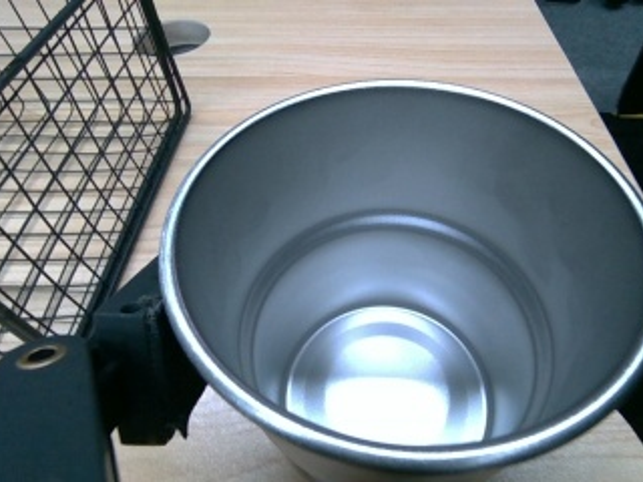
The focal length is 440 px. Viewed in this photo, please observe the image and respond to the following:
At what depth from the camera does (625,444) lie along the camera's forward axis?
0.119 metres

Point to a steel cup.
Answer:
(412, 272)

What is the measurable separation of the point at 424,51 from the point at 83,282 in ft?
0.734

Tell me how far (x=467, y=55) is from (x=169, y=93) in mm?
176

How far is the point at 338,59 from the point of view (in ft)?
0.866

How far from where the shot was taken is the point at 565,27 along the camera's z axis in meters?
1.541

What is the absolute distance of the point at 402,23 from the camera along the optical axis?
289mm

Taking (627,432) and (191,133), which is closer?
(627,432)

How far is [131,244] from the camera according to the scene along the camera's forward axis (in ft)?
0.587

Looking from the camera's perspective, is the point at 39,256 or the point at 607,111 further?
the point at 607,111

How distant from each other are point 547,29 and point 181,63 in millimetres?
235

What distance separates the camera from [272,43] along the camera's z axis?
0.923ft

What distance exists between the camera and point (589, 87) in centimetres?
128.8

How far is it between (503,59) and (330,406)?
23.8 centimetres

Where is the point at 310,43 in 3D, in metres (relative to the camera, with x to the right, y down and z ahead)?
(-0.007, -0.126, 0.279)

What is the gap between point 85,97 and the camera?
0.251 meters

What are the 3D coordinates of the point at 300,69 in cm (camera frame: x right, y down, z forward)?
(-1.2, -10.2, 26.0)

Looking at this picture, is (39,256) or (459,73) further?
(459,73)
